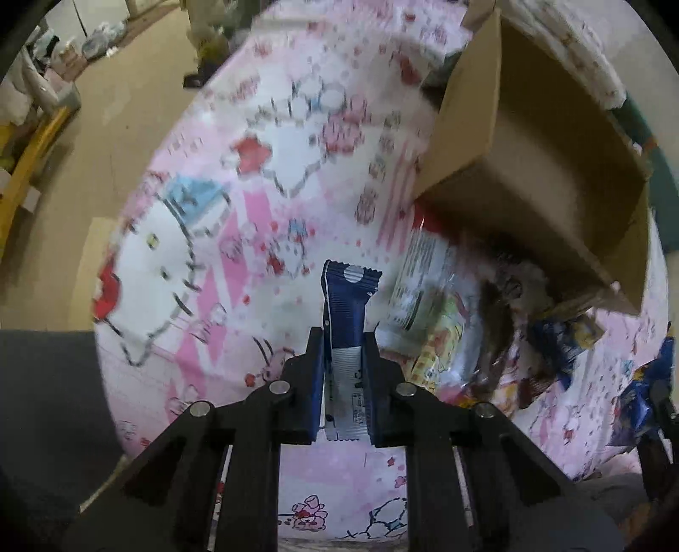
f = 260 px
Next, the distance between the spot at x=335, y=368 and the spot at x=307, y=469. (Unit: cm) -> 9.0 cm.
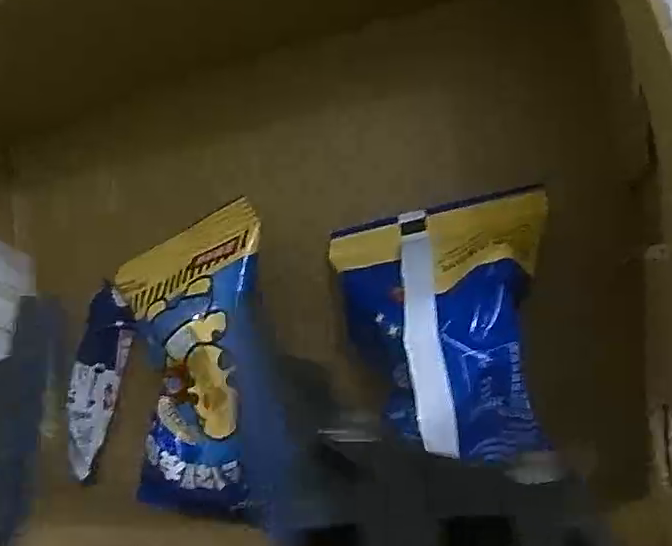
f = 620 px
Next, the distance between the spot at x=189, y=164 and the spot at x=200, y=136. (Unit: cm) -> 1.2 cm.
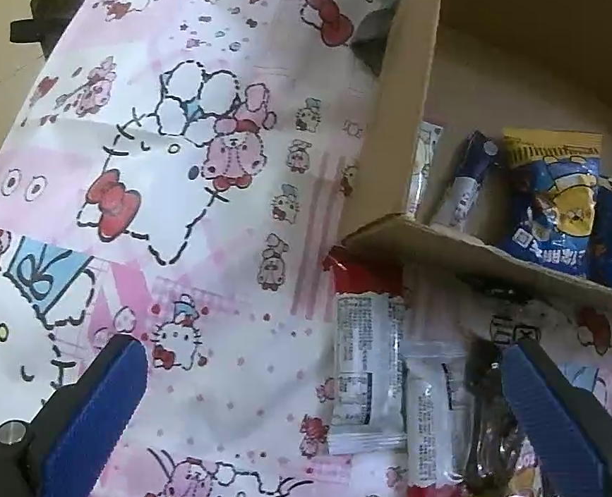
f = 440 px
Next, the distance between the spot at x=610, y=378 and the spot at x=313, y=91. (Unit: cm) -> 29.9 cm.
